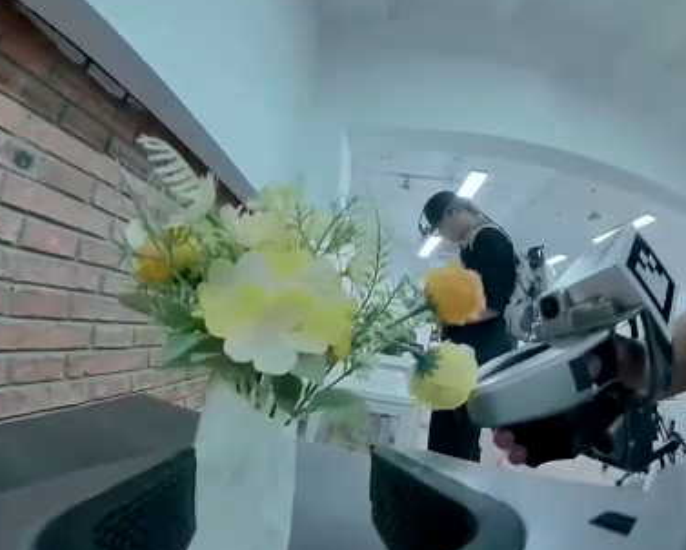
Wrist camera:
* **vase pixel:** (242, 527)
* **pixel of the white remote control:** White remote control not found.
